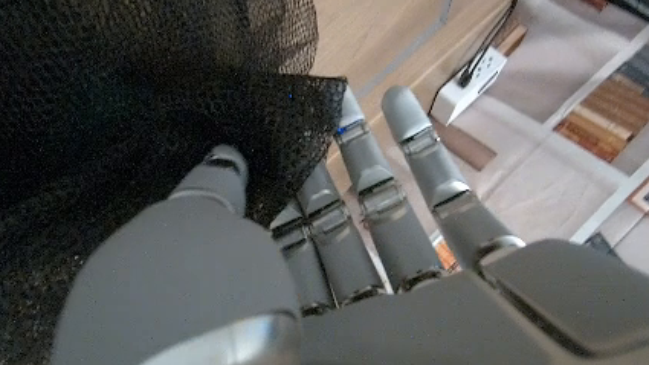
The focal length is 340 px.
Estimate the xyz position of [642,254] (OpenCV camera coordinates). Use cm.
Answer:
(51.7, 11.2, 60.4)

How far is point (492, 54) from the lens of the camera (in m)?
0.711

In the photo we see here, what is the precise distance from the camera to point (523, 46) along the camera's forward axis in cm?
77.4

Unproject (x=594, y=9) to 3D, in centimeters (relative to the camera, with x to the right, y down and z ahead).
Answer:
(53.0, -31.0, 75.7)

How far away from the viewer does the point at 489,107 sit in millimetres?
753

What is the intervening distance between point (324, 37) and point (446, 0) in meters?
0.219

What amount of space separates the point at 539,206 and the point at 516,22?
0.371 m

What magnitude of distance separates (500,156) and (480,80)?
142 millimetres

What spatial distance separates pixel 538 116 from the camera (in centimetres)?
72.6

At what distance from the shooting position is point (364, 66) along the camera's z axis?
42.1 cm

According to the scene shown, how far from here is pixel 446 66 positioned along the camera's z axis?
63.8 cm

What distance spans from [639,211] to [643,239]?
44mm

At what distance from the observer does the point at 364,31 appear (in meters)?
0.372

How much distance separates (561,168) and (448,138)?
20.1cm

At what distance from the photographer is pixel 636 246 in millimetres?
609

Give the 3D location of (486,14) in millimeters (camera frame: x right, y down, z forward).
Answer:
(261, -251, 609)

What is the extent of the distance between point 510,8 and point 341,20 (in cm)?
47.2

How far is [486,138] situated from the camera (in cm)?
72.0
